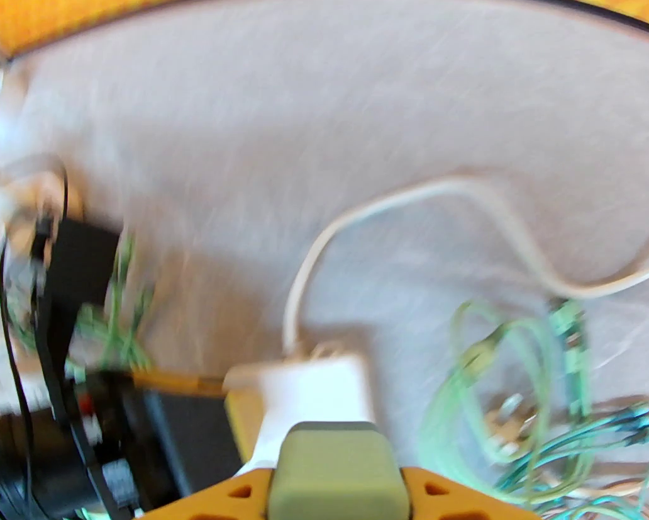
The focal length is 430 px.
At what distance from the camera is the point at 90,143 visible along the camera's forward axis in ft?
1.10

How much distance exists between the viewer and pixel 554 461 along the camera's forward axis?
7.84 inches

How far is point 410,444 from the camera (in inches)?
8.73

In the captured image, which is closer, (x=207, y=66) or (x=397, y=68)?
(x=397, y=68)

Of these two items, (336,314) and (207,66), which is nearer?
(336,314)

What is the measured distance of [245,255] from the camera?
272 millimetres

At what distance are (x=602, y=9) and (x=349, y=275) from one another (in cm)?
34.7

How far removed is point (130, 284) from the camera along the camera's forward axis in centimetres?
28.6

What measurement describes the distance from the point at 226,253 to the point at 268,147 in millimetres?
80

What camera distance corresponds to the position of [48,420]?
14.7 centimetres

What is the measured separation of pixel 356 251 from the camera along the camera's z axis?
0.846ft

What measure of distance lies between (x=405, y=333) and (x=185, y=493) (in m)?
0.15

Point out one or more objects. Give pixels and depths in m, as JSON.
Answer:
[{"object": "plug", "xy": [339, 480], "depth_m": 0.070}]

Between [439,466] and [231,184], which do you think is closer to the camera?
[439,466]

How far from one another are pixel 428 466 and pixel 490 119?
8.89 inches

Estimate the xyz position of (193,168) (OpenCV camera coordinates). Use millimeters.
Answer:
(-98, -68, 300)

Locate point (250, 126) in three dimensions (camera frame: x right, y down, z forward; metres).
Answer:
(-0.054, -0.098, 0.299)

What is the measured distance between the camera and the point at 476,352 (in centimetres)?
22.3
